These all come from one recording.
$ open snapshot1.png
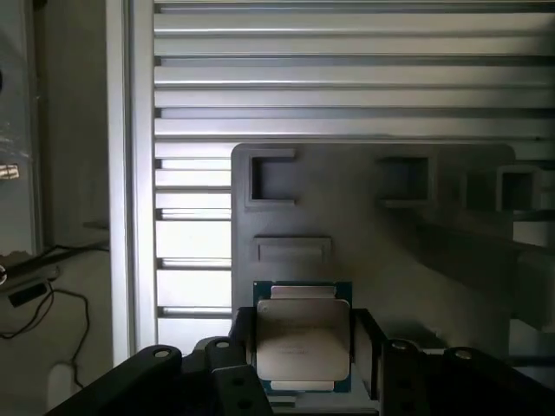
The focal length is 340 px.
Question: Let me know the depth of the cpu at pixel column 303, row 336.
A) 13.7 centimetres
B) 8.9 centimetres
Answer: A

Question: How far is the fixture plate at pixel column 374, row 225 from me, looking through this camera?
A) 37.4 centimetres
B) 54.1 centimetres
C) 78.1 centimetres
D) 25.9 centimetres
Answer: D

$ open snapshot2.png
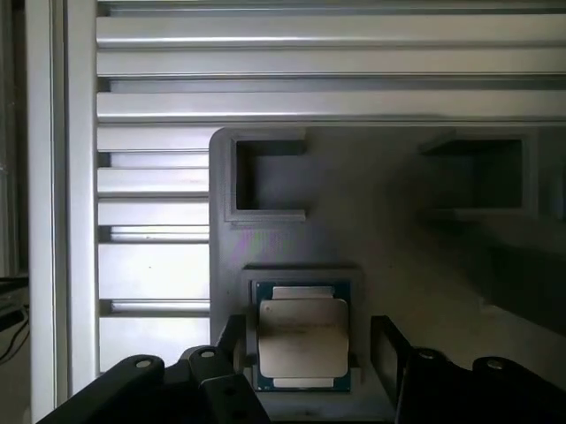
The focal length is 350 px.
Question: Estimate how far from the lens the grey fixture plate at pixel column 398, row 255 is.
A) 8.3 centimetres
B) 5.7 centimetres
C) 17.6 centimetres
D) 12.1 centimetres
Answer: C

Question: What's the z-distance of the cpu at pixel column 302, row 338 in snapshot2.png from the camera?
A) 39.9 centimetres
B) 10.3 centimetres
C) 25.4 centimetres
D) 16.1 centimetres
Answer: D

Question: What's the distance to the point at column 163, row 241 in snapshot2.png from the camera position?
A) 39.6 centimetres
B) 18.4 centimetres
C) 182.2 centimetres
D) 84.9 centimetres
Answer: B

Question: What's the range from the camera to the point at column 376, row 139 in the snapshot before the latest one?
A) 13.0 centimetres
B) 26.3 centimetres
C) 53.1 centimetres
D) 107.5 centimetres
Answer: B

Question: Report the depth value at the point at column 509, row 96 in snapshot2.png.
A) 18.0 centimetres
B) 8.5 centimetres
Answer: A

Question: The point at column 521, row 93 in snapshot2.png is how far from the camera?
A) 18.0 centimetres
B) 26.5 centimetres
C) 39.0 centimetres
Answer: A

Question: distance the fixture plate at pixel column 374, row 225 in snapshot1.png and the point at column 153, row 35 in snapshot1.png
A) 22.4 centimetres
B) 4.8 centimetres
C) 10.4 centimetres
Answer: A

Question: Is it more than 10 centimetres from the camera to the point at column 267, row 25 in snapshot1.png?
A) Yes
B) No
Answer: A

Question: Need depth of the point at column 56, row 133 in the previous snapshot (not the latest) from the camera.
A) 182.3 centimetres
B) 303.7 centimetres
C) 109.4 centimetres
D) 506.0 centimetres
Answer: C

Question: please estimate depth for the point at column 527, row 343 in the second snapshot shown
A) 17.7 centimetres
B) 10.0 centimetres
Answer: A

